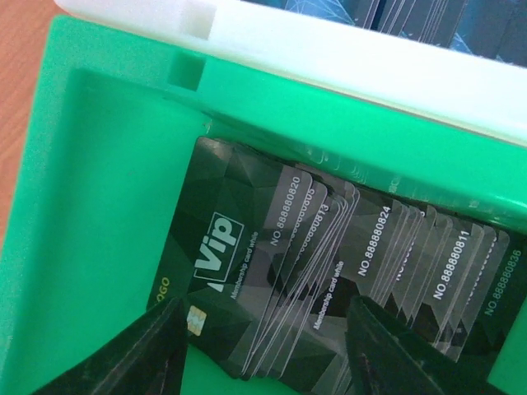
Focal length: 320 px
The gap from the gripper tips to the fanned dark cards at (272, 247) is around 3.6cm.
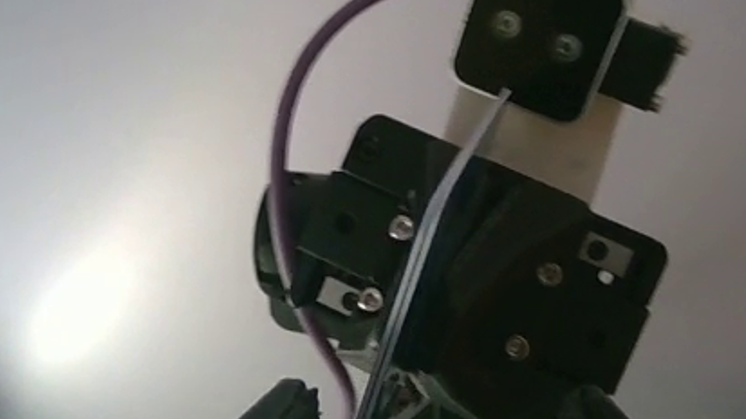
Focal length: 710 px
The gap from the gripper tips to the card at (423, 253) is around 5.2cm.
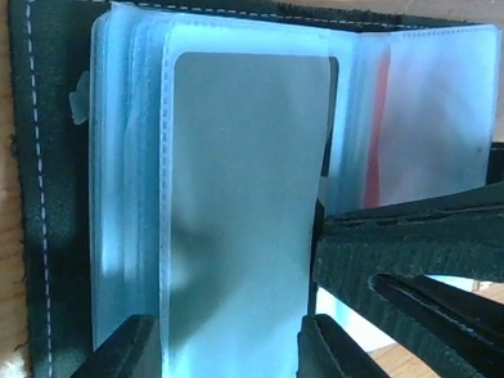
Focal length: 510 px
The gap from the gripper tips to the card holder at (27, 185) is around 4.8cm.
